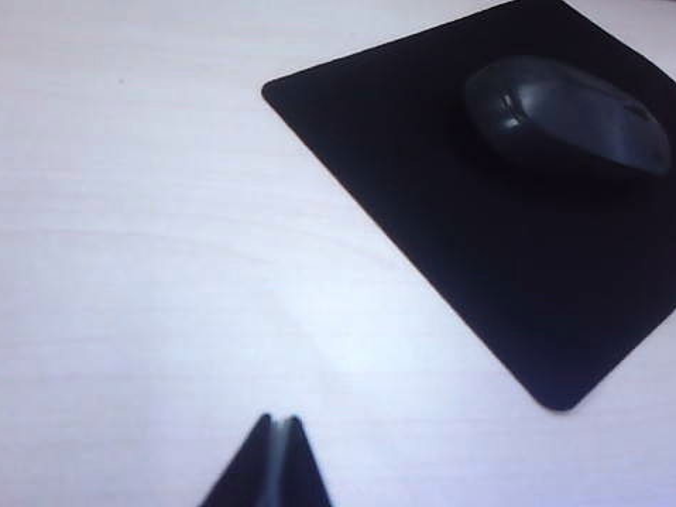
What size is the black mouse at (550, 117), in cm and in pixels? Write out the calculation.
Real size ≈ 9.6 cm
Edge pixels: (465, 89), (671, 158)
Size in the image = √((671 - 465)² + (158 - 89)²) = 217 px
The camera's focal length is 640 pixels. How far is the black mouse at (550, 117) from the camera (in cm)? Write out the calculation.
Depth = focal length × real size / size in the image = 640 × 9.6 / 217 = 28.3 cm
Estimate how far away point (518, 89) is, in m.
0.269
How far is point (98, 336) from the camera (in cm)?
19.8
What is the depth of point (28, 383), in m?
0.184
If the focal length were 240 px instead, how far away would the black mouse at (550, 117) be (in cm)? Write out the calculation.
Depth = focal length × real size / size in the image = 240 × 9.6 / 217 = 10.6 cm
